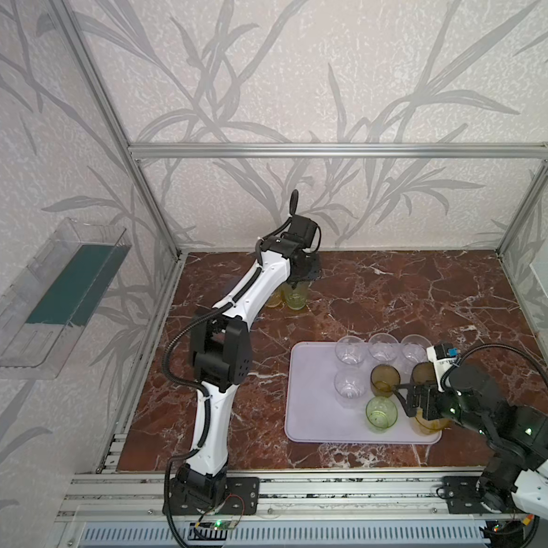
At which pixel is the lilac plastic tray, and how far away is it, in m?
(326, 398), 0.893 m
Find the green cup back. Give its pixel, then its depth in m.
(381, 411), 0.862 m
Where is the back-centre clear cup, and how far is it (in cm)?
(383, 348), 93.7 cm
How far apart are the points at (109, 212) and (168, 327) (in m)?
0.36
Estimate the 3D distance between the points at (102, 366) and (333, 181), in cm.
82.3
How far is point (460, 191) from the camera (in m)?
1.11
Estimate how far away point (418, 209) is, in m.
1.16
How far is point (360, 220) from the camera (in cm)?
119.7
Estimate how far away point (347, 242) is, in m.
1.26
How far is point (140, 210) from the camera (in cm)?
107.5
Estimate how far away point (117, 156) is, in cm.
95.0
